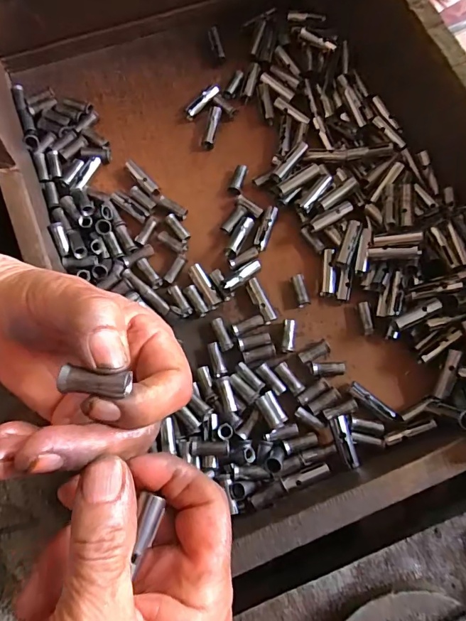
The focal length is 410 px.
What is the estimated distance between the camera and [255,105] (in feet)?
1.26

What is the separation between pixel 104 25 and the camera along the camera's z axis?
1.247 feet

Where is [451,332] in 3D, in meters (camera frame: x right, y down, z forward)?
(0.161, 0.017, 0.305)

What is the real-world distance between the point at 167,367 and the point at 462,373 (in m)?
0.24

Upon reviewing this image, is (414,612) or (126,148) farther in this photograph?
(126,148)

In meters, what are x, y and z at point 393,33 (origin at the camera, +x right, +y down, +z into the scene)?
(0.166, -0.287, 0.429)

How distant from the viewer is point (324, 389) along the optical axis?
307 millimetres

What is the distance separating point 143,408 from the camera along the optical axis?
0.523 feet

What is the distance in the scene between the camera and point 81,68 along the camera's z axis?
1.328ft

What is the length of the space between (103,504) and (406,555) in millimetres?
201

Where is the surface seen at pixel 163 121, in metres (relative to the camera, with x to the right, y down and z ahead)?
(-0.065, -0.175, 0.382)

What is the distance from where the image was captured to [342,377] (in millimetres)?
318

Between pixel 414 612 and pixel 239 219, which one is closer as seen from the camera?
pixel 414 612

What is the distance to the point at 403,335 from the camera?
32.2cm

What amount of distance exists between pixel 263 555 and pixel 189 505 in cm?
9.0

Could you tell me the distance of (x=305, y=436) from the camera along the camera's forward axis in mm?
298

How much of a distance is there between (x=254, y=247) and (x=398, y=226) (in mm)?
112

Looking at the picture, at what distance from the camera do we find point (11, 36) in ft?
1.18

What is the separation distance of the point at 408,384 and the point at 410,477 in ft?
0.27

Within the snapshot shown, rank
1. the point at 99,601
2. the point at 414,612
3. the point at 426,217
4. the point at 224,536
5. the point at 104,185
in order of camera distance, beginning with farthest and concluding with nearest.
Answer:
1. the point at 104,185
2. the point at 426,217
3. the point at 414,612
4. the point at 224,536
5. the point at 99,601

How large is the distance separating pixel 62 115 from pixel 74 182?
0.07 m

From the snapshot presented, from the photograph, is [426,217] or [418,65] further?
[418,65]

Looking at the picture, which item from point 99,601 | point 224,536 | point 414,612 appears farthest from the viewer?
point 414,612
